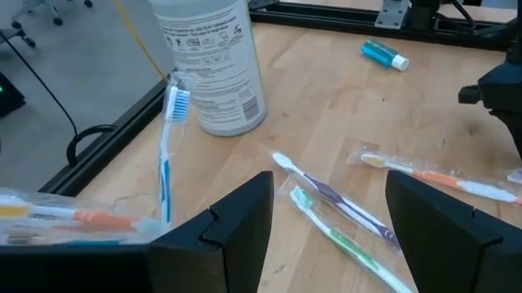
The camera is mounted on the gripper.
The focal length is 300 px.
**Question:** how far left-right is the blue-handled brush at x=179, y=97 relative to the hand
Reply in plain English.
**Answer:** Lining my fingers up with the blue-handled brush at x=179, y=97 takes a sideways move of 11.0 cm left.

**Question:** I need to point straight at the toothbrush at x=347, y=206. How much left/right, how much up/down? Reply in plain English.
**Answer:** You point straight at the toothbrush at x=347, y=206 after moving 4.1 cm right and 14.0 cm down.

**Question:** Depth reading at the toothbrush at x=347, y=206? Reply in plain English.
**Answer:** Measured from the camera, the toothbrush at x=347, y=206 is 33.6 cm away.

